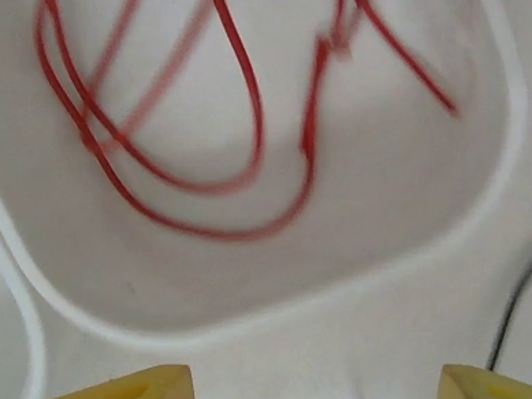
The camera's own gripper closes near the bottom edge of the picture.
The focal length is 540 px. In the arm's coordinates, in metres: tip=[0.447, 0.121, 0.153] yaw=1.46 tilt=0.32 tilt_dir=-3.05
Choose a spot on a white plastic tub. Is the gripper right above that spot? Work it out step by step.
White plastic tub: pixel (410, 174)
Where the gripper would land: (331, 277)
Error right in the image ≈ 0.029 m
Error up in the image ≈ 0.025 m
Image right, in the arm's axes = (cos(yaw), sin(yaw)) = (cos(1.46), sin(1.46)) = (0.111, 0.994)
Image up, in the arm's axes = (-sin(yaw), cos(yaw)) = (-0.994, 0.111)
Move = error right × image right + error up × image up = 0.029 × (0.111, 0.994) + 0.025 × (-0.994, 0.111) = (-0.022, 0.032) m
New position = tip + move = (0.447, 0.121) + (-0.022, 0.032) = (0.425, 0.153) m
Distance to move = √((-0.022)² + 0.032²) = 0.039 m
Lined up (within 0.02 m)? 0.039 ≥ 0.02, so no
